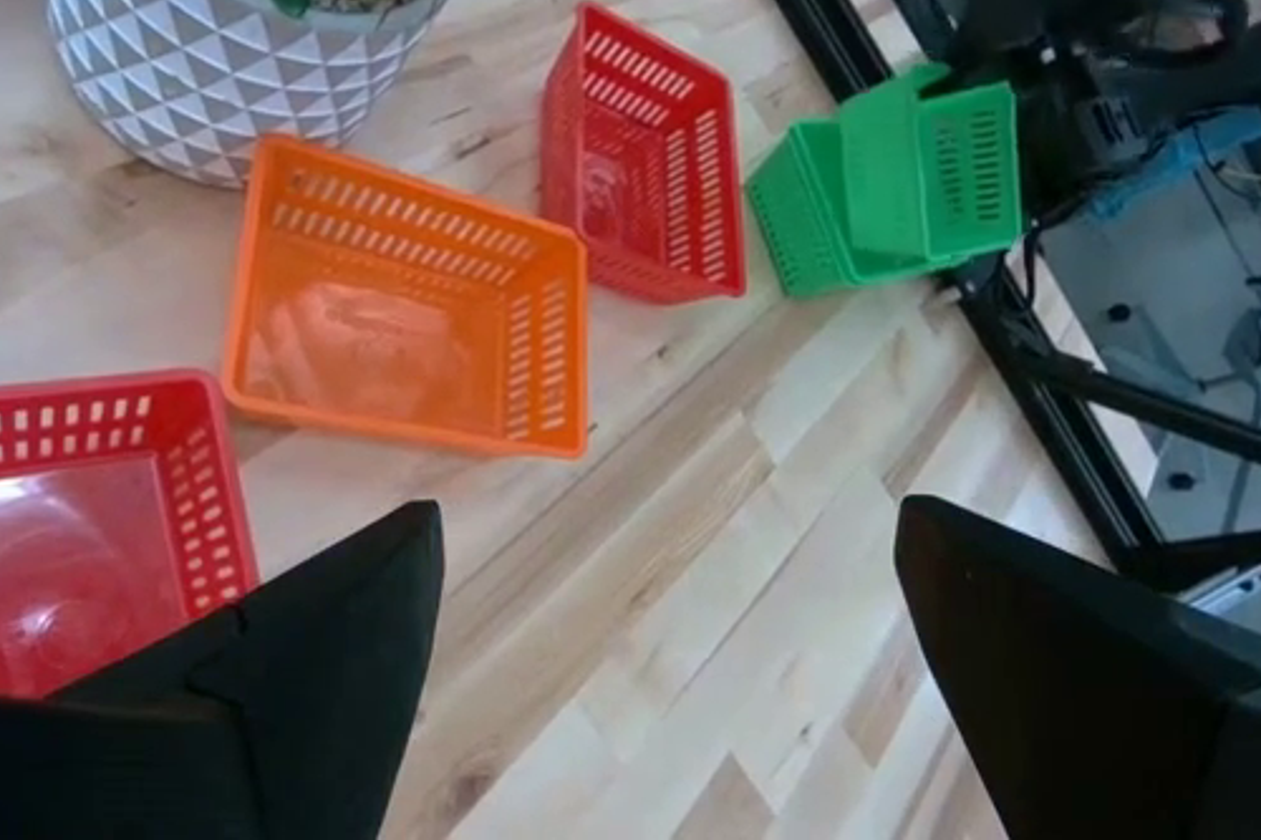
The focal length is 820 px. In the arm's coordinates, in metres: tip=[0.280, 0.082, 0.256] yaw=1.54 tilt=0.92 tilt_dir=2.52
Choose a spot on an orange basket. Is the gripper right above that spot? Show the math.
Orange basket: pixel (412, 288)
Where the gripper would land: (213, 654)
Gap right in the image ≈ 0.064 m
Gap up in the image ≈ 0.174 m
Image right, in the arm's axes = (cos(yaw), sin(yaw)) = (cos(1.54), sin(1.54)) = (0.031, 1.000)
Image up, in the arm's axes = (-sin(yaw), cos(yaw)) = (-1.000, 0.031)
Move = gap right × image right + gap up × image up = 0.064 × (0.031, 1.000) + 0.174 × (-1.000, 0.031) = (-0.172, 0.069) m
New position = tip + move = (0.280, 0.082) + (-0.172, 0.069) = (0.108, 0.151) m
Distance to move = √((-0.172)² + 0.069²) = 0.185 m
Lined up (within 0.02 m)? 0.185 ≥ 0.02, so no
